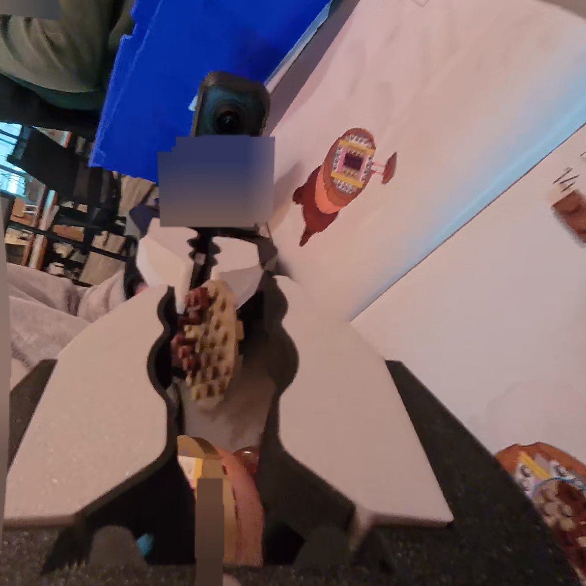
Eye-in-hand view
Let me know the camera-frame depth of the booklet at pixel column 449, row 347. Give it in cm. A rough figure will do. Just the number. 17
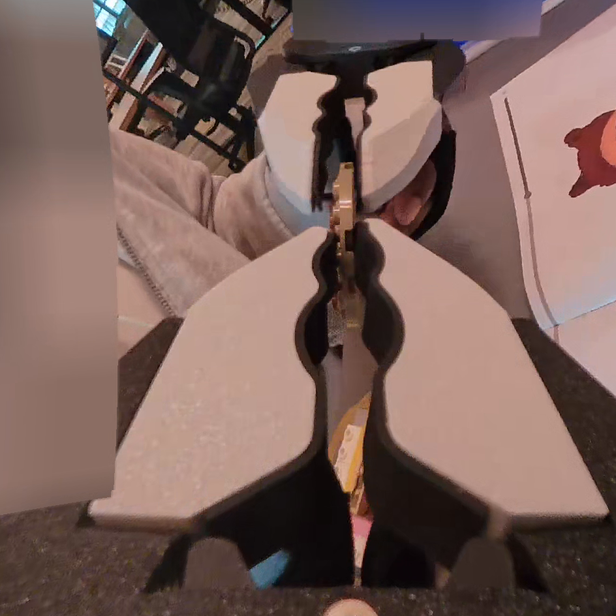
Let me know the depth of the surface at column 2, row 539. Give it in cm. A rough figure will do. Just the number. 7
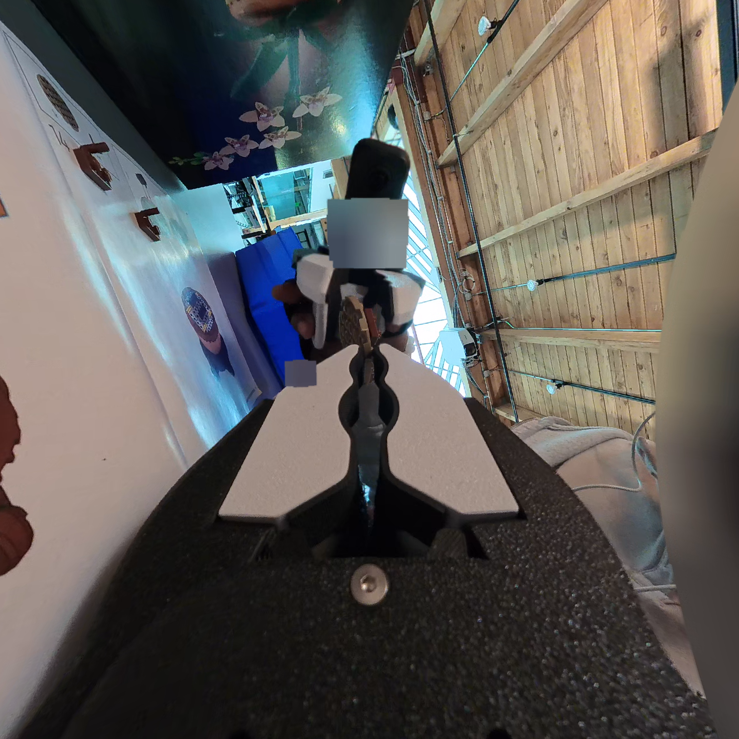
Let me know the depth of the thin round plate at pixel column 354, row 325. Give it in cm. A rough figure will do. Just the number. 15
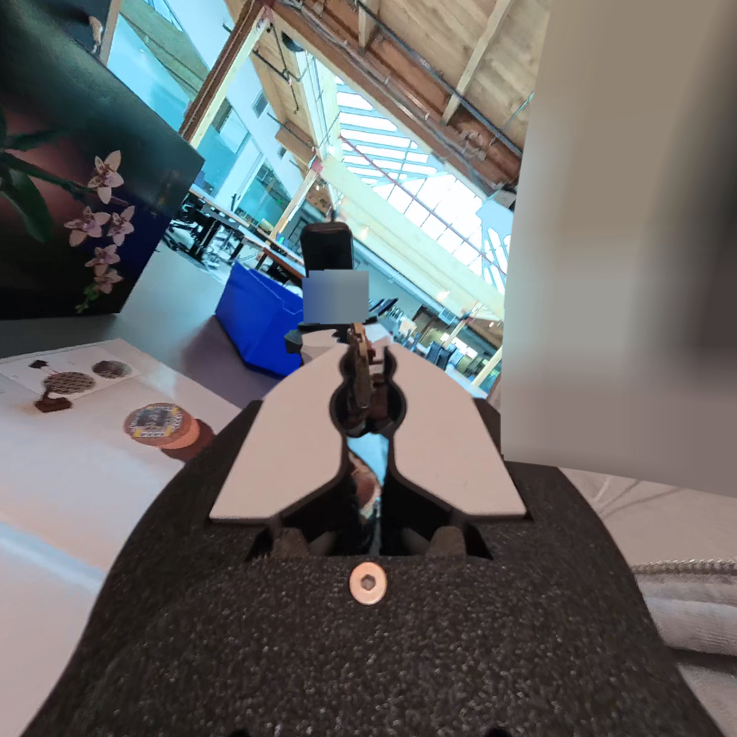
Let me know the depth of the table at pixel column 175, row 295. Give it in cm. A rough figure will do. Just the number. 51
